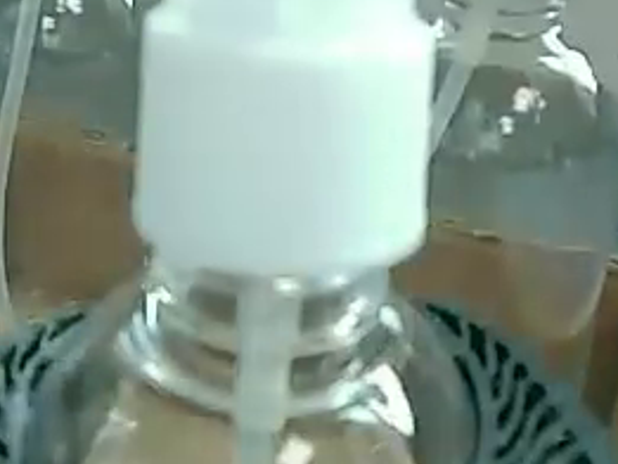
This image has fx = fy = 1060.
Q: Guess how far the spot at pixel (472,266) is from the lens.
A: 0.162 m
Q: What is the distance between the camera and the spot at pixel (609,268)?
A: 0.191 m
Q: Camera-to-spot at pixel (8,84) range?
A: 0.173 m
